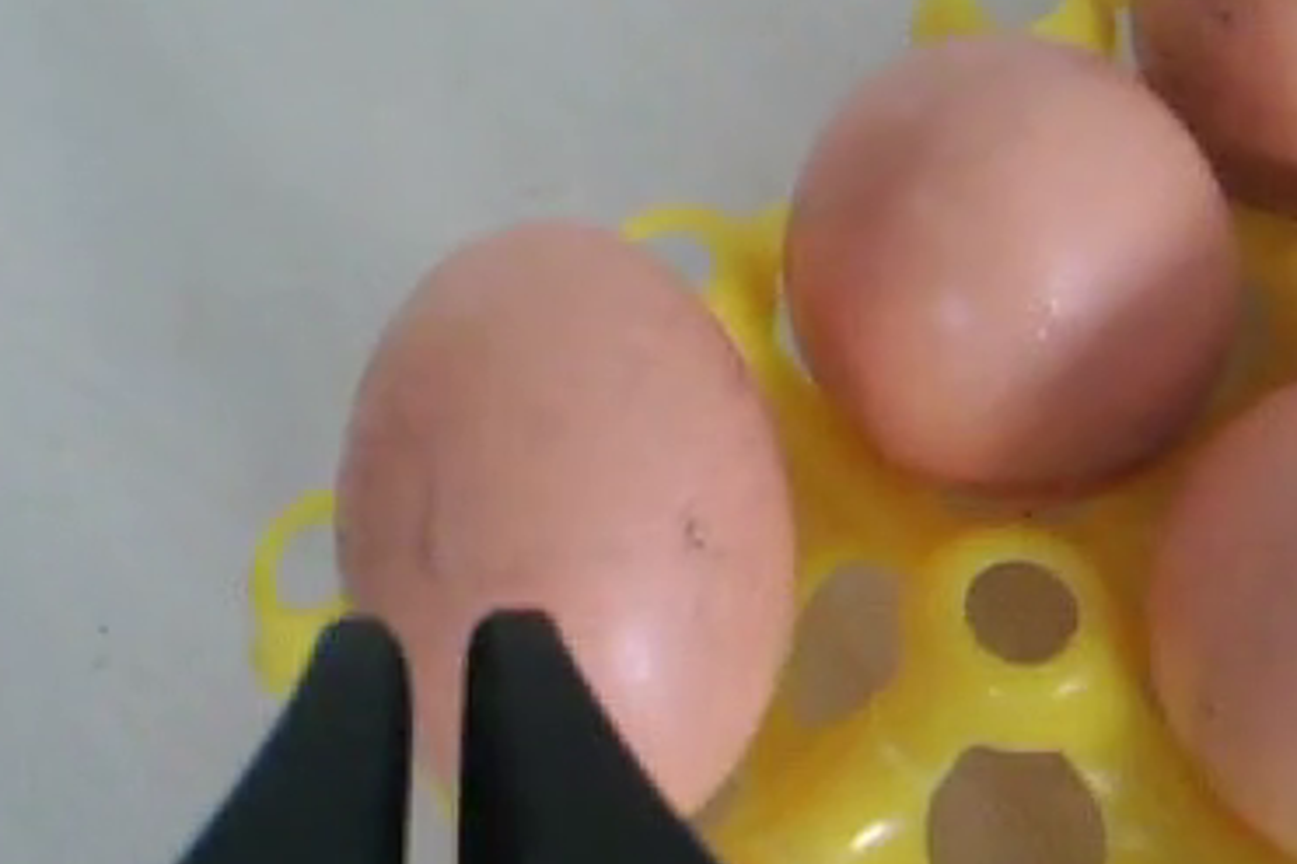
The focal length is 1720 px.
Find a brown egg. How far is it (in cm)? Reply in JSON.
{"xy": [554, 473], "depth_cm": 14.0}
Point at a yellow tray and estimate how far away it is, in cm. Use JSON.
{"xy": [1015, 841], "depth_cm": 17.0}
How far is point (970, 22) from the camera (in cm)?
18.5
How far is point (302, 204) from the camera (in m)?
0.25
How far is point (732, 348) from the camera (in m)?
0.16
